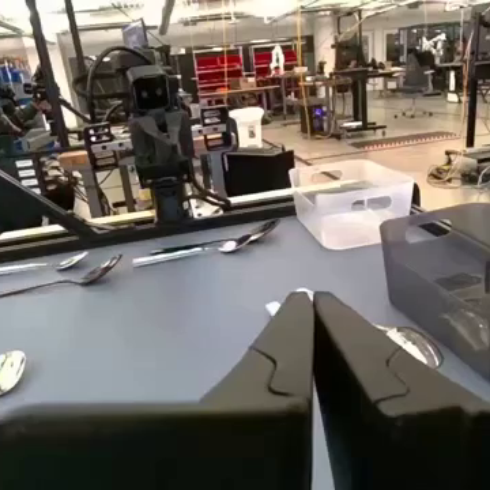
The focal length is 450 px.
Operator: What lateral offset separates the shiny spoon at (6, 369) from the gripper's fingertips in mm? Return JSON. Count right as positive.
Robot: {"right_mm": -247}
Operator: Looking down the gripper's axis, how far ahead of the tips is the shiny spoon at (6, 369) in mm? Return JSON.
Robot: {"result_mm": 245}
Operator: Up or down relative to the camera picture to get the arm pointing at the shiny spoon at (6, 369)? Return JSON.
Robot: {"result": "down"}
